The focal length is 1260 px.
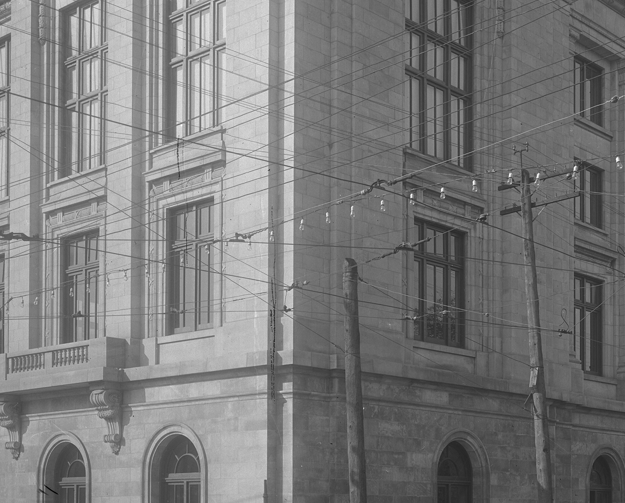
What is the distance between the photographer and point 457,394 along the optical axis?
33.2 meters

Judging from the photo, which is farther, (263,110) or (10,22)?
(10,22)

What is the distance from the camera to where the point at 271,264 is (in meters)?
29.5

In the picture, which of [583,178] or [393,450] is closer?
[393,450]

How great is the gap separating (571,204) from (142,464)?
51.2ft

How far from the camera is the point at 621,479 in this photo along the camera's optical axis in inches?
1626

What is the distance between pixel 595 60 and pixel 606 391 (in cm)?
1092

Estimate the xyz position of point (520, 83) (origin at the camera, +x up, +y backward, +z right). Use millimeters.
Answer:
(4930, -36522, 6115)

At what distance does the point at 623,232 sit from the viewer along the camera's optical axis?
42.1m

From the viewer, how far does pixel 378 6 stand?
31.9m

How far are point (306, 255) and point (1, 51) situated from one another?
1517cm

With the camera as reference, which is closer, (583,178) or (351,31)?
(351,31)

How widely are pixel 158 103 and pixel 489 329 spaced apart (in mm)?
10945

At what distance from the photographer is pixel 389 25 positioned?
32.2m

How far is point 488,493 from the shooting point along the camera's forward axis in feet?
111

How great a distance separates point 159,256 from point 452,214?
794 cm

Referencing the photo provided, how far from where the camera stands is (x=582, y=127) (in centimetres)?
4005

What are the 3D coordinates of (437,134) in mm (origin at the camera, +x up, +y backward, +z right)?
(3195, -34133, 3415)

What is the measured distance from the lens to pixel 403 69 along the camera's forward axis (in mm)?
32681

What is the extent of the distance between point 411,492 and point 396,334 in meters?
3.85

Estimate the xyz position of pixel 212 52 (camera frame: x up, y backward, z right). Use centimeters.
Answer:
(510, -3218, -256)
